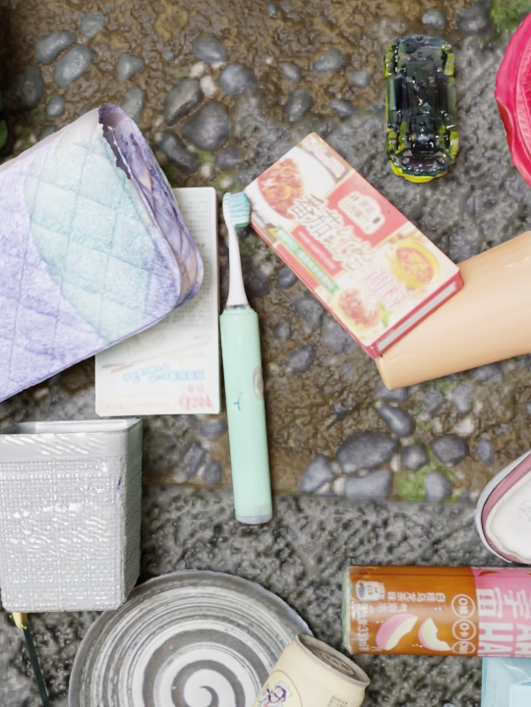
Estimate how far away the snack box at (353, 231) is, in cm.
59.0
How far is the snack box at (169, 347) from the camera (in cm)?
62.3
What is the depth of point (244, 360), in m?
0.597
